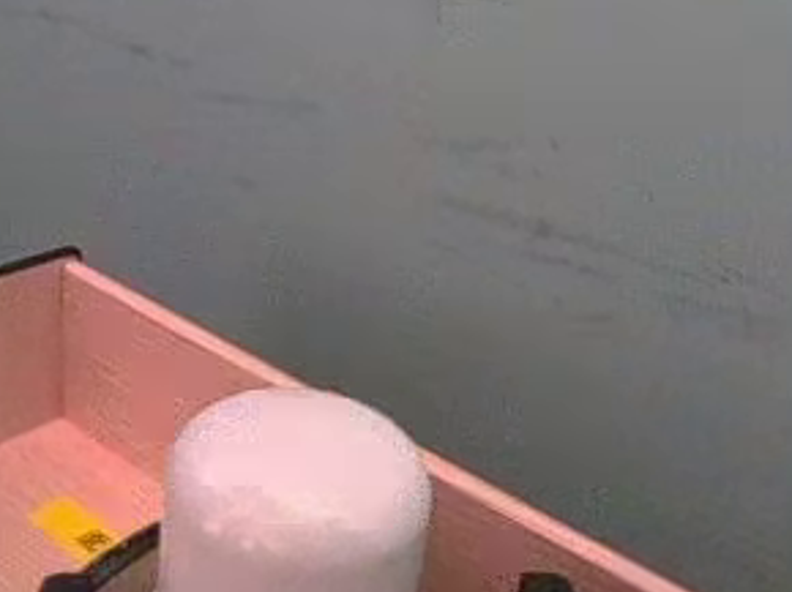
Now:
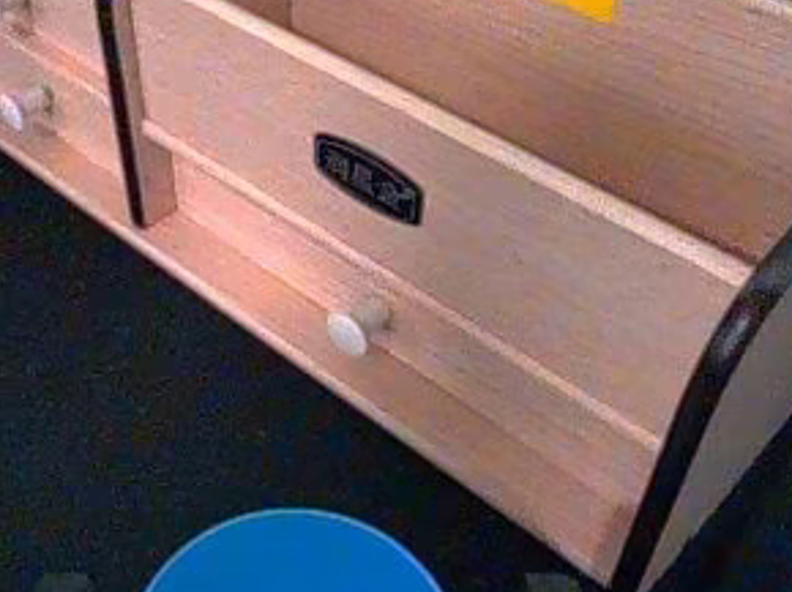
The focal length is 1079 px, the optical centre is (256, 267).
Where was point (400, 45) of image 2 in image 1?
out of view
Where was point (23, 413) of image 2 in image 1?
out of view
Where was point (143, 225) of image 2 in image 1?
out of view
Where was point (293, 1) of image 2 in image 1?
out of view
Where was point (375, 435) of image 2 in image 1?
out of view
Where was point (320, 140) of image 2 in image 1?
out of view
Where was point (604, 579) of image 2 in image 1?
out of view
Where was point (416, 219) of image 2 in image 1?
out of view
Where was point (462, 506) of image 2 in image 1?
out of view
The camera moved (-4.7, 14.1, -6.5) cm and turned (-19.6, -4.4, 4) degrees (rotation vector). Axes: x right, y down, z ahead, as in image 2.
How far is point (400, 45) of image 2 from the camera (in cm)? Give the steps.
In image 1: out of view, so can't triangulate
Depth by eye: about 28.8 cm
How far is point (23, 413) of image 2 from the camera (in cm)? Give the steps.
In image 1: out of view, so can't triangulate
Depth by eye: about 28.0 cm
